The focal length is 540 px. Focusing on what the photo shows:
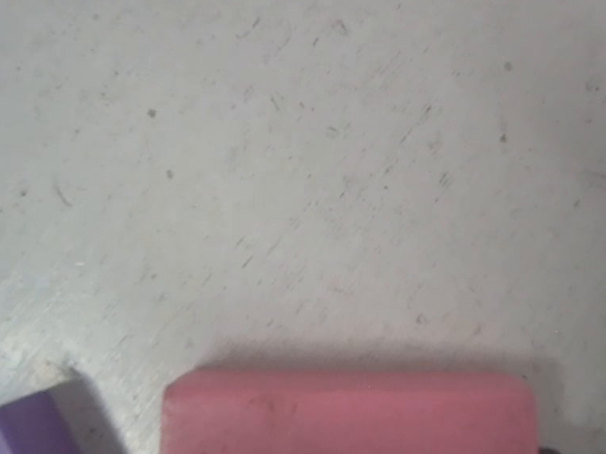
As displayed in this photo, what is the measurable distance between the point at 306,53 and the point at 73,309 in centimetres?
6.4

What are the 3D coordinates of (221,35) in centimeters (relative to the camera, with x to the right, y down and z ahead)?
(-1.6, -3.6, 10.6)

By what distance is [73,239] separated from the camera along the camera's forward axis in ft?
0.346

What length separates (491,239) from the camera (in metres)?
0.098

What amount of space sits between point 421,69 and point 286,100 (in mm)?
27

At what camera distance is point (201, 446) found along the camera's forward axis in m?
0.084

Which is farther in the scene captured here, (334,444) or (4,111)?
(4,111)

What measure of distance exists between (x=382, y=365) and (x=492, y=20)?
66 millimetres

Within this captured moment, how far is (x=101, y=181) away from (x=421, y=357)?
6.8 centimetres

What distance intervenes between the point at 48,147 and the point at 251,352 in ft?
0.181

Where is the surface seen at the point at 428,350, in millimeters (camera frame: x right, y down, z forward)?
(23, 21, 98)

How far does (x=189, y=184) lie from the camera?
104mm

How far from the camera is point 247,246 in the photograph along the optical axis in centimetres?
10.2

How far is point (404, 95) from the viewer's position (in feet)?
0.334

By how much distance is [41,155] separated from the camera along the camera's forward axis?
0.108 meters

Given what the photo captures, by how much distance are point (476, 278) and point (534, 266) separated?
1.1cm

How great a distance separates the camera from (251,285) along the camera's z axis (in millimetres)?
102

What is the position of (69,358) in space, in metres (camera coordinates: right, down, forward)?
(-0.043, 0.023, 0.104)

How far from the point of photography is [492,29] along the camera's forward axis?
101 mm

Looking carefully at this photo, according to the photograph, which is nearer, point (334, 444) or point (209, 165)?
point (334, 444)

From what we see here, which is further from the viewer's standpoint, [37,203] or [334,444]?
[37,203]
